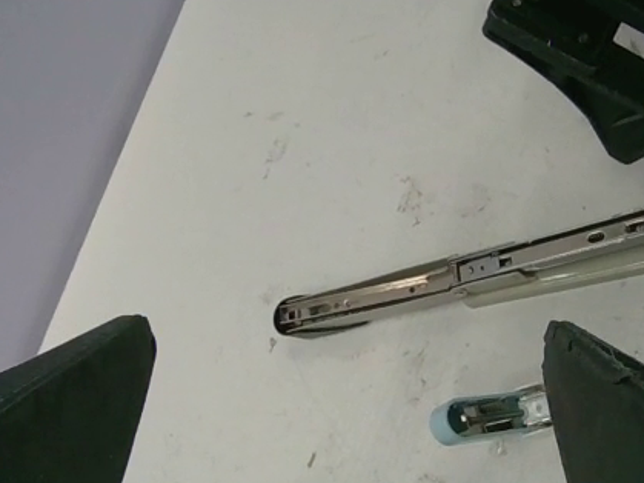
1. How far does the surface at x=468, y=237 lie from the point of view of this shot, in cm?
43.2
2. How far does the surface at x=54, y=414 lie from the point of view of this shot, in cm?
10.6
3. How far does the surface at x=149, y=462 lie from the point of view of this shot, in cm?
55.5
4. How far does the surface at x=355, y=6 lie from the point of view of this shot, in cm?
54.9
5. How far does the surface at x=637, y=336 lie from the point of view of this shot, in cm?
35.4
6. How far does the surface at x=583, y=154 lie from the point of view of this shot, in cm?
39.9
